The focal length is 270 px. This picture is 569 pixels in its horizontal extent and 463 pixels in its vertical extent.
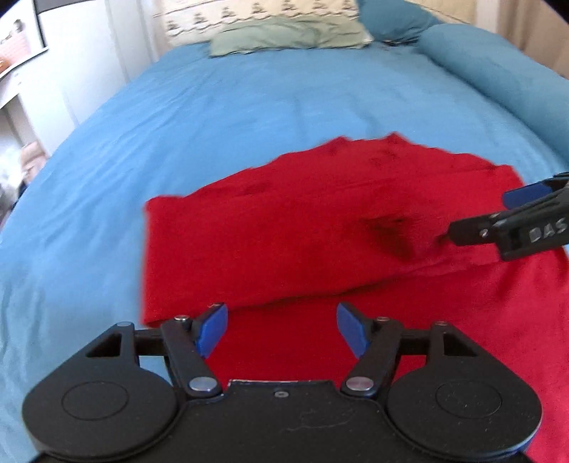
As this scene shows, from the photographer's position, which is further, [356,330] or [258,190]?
[258,190]

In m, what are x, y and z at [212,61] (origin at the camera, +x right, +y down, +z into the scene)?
(-0.248, -0.661, 0.747)

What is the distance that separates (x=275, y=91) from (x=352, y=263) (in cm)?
43.2

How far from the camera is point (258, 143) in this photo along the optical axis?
34.4 centimetres

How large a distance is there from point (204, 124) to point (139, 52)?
1.317 m

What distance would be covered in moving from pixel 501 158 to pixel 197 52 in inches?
46.28

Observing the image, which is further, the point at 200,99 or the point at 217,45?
the point at 217,45

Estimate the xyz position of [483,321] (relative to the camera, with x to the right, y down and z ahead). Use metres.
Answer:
(0.170, 0.062, 0.169)

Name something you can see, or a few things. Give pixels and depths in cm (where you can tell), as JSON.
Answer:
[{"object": "bed", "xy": [249, 107], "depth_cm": 42.9}, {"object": "red garment", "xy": [320, 221], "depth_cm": 24.1}, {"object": "blue bolster", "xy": [498, 71]}, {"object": "pale green pillow", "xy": [285, 36], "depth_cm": 77.4}]

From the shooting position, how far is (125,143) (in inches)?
15.41

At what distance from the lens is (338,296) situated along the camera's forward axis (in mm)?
199

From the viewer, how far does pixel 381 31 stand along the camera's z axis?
2.812 ft

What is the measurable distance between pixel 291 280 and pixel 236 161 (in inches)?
7.38

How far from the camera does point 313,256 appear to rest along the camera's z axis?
21.9cm

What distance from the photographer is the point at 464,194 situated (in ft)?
0.834

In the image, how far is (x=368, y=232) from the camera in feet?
0.752

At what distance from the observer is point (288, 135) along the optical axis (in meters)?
0.354

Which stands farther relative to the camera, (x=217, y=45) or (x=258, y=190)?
(x=217, y=45)
